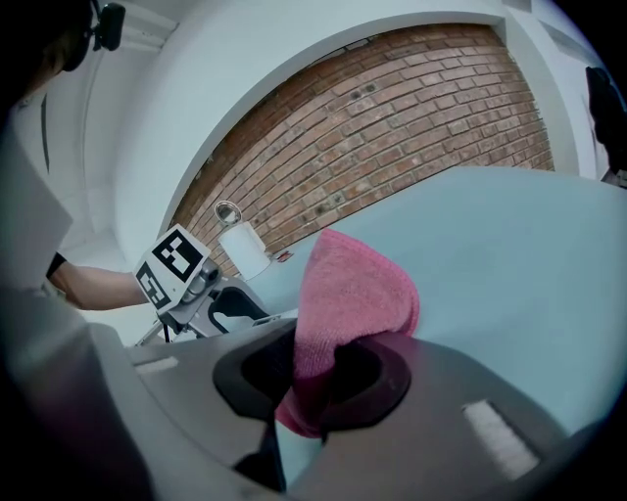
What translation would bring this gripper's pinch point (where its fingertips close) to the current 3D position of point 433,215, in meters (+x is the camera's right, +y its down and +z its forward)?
(0.235, -0.112, 0.136)

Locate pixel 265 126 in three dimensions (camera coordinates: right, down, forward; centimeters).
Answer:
(-23.0, -54.6, 55.0)

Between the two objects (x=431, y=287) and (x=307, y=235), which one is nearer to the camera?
(x=431, y=287)

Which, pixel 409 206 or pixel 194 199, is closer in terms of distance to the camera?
pixel 409 206

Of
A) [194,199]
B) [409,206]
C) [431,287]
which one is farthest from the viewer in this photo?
[194,199]

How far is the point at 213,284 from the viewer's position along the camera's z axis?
0.594ft

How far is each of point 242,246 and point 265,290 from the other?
0.869 ft

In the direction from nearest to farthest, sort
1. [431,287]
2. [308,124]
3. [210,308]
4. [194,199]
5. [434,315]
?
1. [434,315]
2. [431,287]
3. [210,308]
4. [308,124]
5. [194,199]

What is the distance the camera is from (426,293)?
127 millimetres

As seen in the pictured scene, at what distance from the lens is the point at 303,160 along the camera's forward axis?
584mm

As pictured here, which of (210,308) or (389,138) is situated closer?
(210,308)

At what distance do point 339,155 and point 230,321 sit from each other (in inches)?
26.44

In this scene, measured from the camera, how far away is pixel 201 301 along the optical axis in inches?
6.18

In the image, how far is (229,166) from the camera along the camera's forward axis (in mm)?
668

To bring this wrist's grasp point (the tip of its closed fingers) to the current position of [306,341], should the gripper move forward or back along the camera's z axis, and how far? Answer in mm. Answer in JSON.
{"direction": "back", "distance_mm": 32}

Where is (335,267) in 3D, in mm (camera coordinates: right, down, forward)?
(13, 15, 102)

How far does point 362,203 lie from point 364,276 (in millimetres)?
565

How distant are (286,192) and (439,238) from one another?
62.1 cm

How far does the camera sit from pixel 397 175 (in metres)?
0.518

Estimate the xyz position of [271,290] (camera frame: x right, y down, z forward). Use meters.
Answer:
(-0.114, 0.113, 0.362)

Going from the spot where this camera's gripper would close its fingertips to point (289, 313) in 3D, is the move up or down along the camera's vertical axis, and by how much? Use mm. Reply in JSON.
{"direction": "down", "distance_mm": 40}

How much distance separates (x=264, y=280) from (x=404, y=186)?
0.640 meters

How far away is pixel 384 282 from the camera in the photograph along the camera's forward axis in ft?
0.304

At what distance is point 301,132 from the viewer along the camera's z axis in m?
0.536

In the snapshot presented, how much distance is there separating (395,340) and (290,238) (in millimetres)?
712

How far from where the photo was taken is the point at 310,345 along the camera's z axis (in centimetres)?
7.3

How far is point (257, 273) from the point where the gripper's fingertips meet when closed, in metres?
0.535
